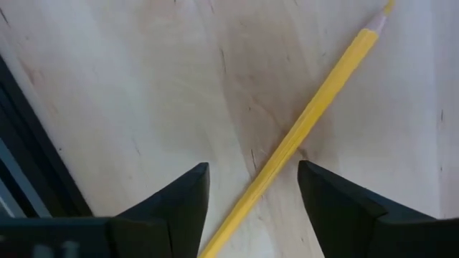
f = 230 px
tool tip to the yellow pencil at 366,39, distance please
About 7.3 centimeters
